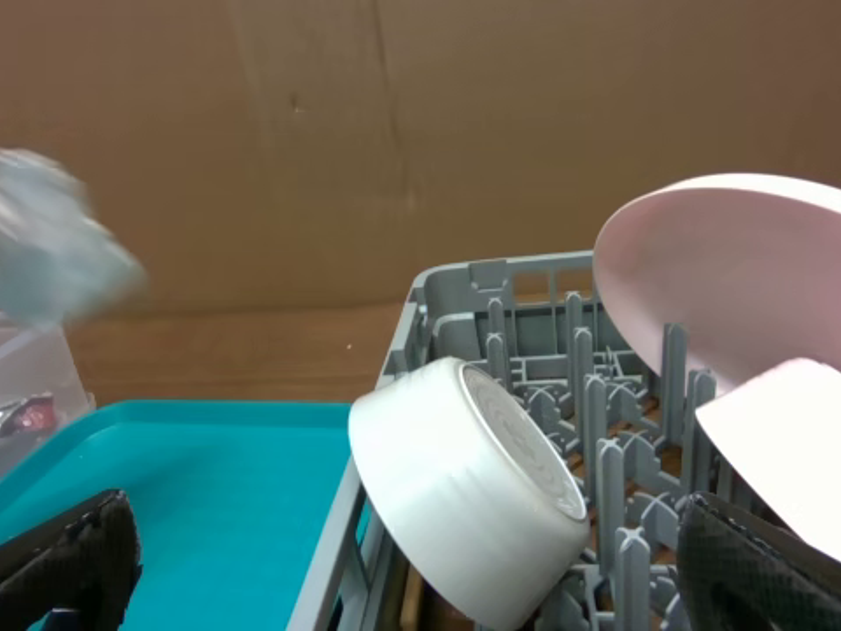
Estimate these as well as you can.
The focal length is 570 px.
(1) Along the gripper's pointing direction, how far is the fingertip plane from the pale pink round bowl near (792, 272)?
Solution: Roughly 0.15 m ahead of the tips.
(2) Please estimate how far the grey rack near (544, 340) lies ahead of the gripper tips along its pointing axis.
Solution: 0.33 m in the pointing direction.
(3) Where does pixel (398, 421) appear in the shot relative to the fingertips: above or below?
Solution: In the shot, pixel (398, 421) is above the fingertips.
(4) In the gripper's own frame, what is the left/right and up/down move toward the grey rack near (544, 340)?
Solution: Go 0.11 m right and 0.13 m down.
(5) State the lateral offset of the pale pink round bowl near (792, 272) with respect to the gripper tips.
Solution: Around 0.16 m right.
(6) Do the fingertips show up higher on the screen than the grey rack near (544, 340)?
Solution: No.
